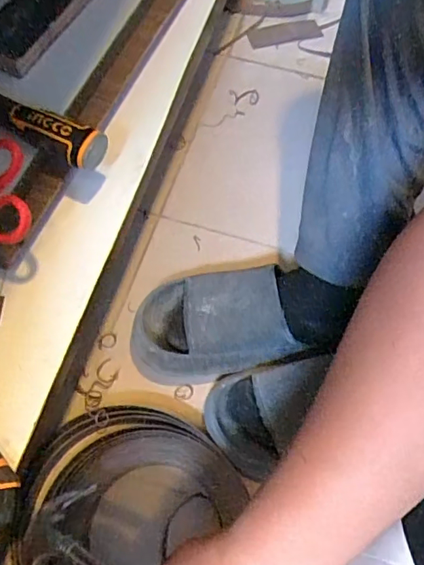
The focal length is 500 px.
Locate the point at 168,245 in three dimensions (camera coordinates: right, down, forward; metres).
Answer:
(-0.053, -0.046, 0.620)

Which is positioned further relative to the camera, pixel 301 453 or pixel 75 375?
pixel 75 375

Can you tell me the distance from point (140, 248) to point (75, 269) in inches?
7.27

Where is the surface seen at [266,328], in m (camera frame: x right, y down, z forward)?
(0.053, 0.046, 0.493)

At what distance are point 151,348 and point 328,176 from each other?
0.241 meters

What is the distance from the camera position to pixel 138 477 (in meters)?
0.497

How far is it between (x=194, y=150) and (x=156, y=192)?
8.3 cm

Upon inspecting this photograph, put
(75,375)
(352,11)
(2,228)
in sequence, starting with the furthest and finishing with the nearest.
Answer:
(75,375) > (352,11) > (2,228)

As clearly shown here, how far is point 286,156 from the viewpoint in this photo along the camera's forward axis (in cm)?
68.7

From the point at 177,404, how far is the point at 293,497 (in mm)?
270

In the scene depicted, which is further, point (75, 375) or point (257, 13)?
point (257, 13)

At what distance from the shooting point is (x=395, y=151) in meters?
0.446

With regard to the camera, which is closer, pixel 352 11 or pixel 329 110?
pixel 352 11

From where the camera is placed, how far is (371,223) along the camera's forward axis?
1.512 ft

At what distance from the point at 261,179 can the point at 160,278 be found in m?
0.195

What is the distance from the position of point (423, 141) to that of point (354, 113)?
0.209ft

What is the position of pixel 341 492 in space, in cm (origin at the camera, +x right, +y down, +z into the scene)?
(6.9, 11.2, 26.7)

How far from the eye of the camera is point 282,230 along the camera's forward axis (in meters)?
0.631

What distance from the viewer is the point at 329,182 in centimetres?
48.7

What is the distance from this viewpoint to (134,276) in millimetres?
612

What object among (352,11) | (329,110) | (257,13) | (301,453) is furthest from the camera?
(257,13)

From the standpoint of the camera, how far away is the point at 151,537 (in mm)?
487

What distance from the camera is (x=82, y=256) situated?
0.458 meters
